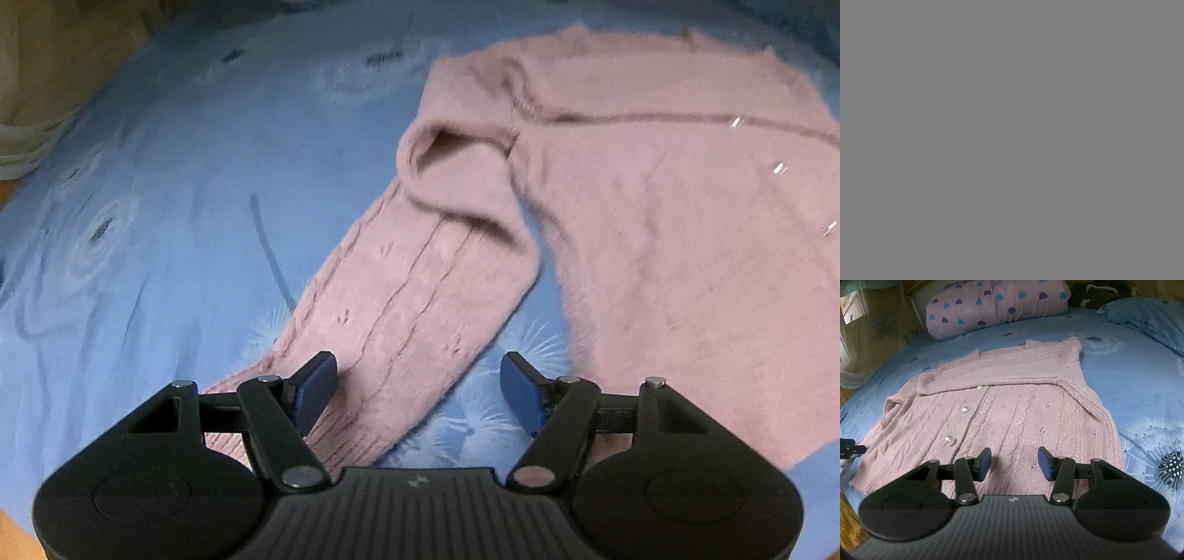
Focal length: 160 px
How far off is the blue bed sheet located at (1130, 383) from point (1058, 285) in centimeters? Approximately 67.9 cm.
distance camera the pink knitted cardigan located at (1007, 407)
Report lengths in centimeters. Its depth is about 23.6 cm.
Does the blue bed sheet located at (1130, 383) fall at a range of less than 9.9 cm from the camera? True or false? false
